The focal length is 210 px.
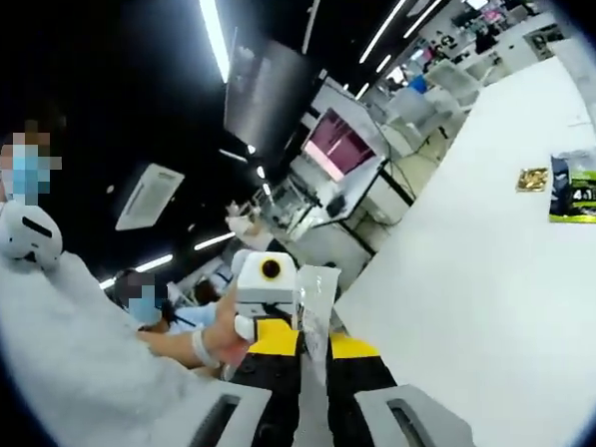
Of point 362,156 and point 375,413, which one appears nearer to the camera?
point 375,413

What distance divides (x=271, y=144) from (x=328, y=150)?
26.3 centimetres

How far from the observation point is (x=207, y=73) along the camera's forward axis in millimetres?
1824

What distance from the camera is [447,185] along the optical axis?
0.42 meters

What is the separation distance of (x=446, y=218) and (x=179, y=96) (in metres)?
2.62

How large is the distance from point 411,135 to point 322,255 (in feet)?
7.74

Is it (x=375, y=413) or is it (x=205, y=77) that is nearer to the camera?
(x=375, y=413)

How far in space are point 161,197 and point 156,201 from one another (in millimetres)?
91

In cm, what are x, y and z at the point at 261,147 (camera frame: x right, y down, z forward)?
(-17.5, -35.8, 93.5)

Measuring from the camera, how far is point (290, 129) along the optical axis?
0.72 meters

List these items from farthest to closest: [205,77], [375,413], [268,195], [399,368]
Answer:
[268,195] → [205,77] → [399,368] → [375,413]

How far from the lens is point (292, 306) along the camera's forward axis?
23.2 centimetres

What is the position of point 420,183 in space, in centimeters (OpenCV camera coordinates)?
(148.9, -51.9, 224.1)

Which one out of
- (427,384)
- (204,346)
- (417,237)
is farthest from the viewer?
(417,237)

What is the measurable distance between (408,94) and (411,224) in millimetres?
2588

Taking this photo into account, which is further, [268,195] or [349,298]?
[268,195]

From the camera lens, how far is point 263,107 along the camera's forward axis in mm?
693

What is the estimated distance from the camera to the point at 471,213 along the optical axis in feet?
0.95

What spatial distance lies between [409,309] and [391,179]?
627mm

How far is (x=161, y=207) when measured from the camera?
8.538 feet

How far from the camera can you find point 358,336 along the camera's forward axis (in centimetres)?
33.6

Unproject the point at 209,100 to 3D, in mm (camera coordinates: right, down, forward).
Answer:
(-1169, -1611, 2228)

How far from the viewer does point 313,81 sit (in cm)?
48.9
